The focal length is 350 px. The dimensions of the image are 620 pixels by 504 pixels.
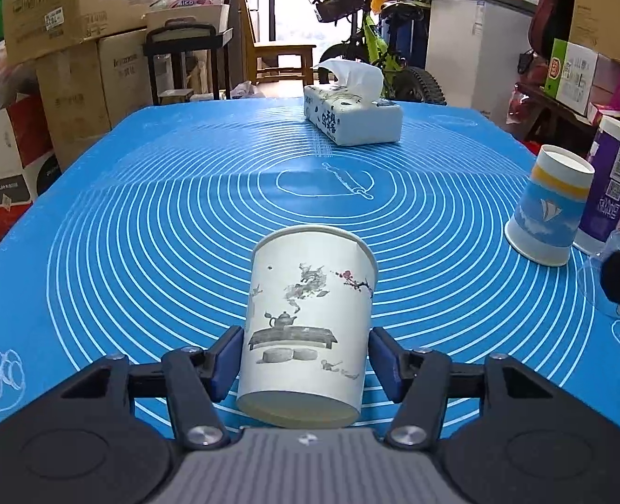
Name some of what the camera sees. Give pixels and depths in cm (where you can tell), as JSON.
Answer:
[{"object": "purple canister", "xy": [613, 184]}, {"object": "tissue box", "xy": [352, 117], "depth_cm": 36.0}, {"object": "upturned blue cup", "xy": [550, 207], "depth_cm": 20.8}, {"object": "white cup", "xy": [308, 319], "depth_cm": 12.3}, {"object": "blue mat", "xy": [122, 235], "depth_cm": 24.8}]

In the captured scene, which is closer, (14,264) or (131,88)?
(14,264)

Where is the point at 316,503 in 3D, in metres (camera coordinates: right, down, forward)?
(0.001, 0.039, 0.043)

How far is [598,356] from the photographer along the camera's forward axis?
0.512 feet

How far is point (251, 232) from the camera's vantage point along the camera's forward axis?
25.3cm

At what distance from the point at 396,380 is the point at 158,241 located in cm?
20.7

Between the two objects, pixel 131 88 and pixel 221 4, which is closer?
pixel 221 4

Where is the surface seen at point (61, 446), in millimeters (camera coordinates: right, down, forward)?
(-47, 37, 45)

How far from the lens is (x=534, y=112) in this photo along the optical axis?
3.047ft

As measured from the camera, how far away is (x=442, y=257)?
0.233 metres

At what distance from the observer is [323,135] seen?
411 mm

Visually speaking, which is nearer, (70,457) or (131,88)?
(70,457)

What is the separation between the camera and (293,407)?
0.378ft

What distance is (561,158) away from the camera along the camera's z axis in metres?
0.199

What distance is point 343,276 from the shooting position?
0.446 feet

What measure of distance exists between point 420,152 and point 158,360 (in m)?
0.348

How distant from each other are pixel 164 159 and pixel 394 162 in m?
0.255

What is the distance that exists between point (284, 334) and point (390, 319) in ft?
0.292
